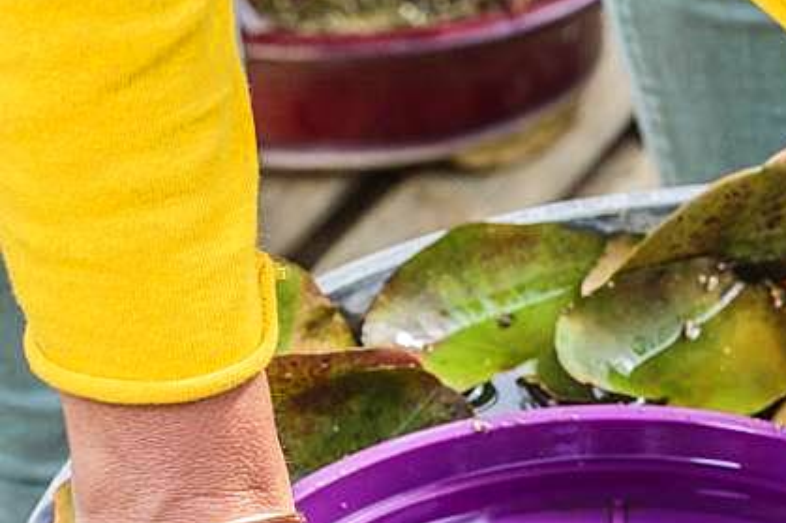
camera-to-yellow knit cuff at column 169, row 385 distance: 83.8 cm.
